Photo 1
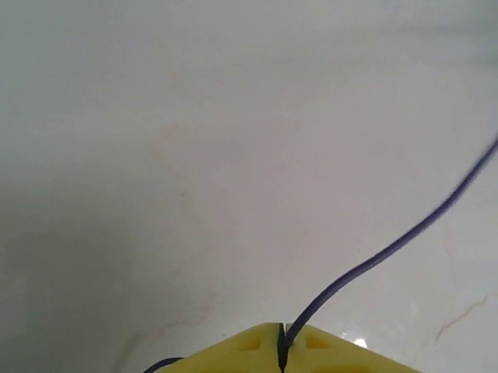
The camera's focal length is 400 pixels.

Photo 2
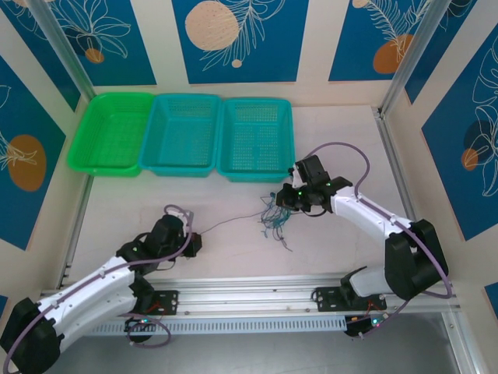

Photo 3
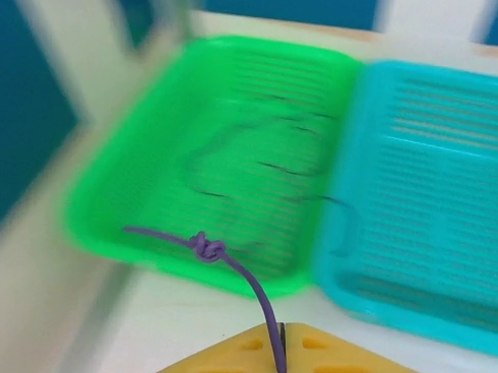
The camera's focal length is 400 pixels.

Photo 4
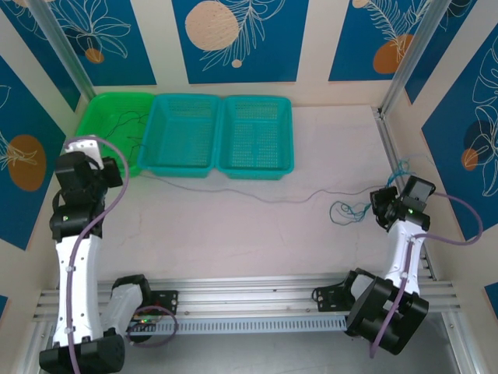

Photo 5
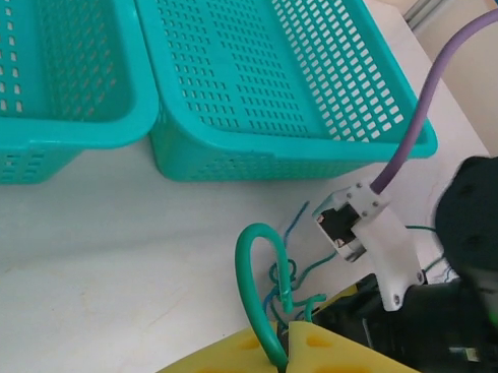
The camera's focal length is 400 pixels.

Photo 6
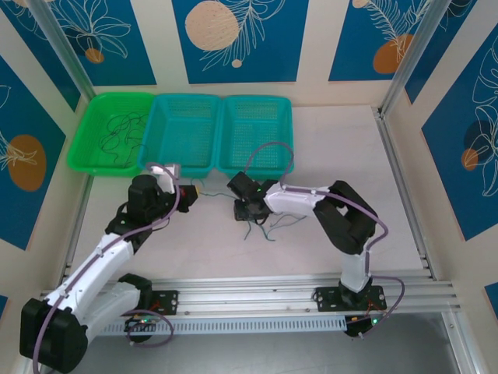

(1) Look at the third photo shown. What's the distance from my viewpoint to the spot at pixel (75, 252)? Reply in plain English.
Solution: 440 mm, roughly.
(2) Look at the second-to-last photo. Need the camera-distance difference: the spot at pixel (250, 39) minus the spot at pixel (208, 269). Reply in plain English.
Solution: The spot at pixel (250, 39) is farther by 166 mm.
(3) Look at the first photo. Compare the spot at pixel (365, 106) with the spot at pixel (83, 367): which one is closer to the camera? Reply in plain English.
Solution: The spot at pixel (83, 367) is the nearer one.
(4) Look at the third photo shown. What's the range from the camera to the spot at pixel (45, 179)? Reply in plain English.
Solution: It's 384 mm away.
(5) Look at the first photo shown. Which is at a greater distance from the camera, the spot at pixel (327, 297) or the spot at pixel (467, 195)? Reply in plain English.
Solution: The spot at pixel (467, 195), I'd say.
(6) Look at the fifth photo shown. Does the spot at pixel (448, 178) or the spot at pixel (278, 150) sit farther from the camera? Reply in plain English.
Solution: The spot at pixel (448, 178), by depth.
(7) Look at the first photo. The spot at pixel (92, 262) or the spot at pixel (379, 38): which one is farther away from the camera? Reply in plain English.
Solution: That would be the spot at pixel (379, 38).
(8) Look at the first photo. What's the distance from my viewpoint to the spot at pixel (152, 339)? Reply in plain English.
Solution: Maybe 126 mm.
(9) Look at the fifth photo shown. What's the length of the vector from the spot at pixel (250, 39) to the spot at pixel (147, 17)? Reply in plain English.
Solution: I get 240 mm.
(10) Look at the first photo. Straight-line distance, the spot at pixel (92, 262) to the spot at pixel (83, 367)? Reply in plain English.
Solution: Somewhere around 30 mm.
